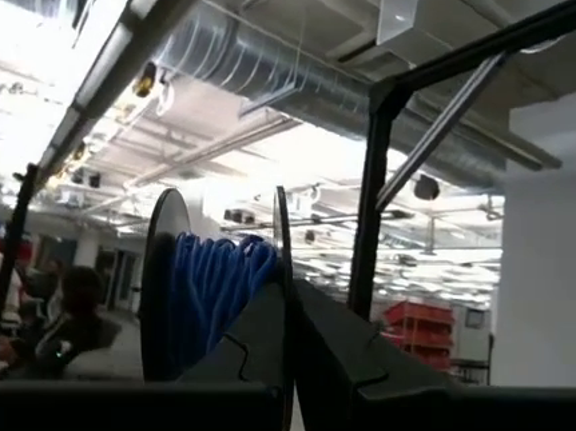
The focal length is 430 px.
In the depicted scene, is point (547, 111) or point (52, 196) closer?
point (547, 111)

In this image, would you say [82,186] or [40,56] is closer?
[40,56]

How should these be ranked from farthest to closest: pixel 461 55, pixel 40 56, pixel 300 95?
pixel 40 56 → pixel 300 95 → pixel 461 55

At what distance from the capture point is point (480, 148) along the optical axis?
147.97 inches

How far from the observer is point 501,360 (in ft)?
11.499

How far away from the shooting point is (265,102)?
9.618ft

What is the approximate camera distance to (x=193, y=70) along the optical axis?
8.504 feet

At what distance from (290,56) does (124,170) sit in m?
3.546

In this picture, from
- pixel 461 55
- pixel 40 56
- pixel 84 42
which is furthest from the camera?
pixel 40 56

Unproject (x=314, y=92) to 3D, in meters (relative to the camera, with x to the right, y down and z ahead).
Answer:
(0.173, -0.831, 2.979)

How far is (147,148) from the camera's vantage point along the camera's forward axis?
5.198 meters

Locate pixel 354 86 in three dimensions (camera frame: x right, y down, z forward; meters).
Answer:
(0.468, -0.924, 3.171)

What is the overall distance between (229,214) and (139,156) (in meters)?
1.360

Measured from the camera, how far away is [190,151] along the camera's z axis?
511.3 centimetres

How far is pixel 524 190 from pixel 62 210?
5.108 m

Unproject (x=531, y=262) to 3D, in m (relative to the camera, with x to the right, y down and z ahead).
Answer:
(1.826, 0.356, 3.455)

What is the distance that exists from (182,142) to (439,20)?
3.657 m

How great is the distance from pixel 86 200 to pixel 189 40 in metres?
3.778

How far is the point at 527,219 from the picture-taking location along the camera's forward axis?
3548 millimetres

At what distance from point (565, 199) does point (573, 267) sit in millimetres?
498

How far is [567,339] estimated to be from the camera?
10.375ft

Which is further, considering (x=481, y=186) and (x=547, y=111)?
(x=481, y=186)

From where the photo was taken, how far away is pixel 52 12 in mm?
2143
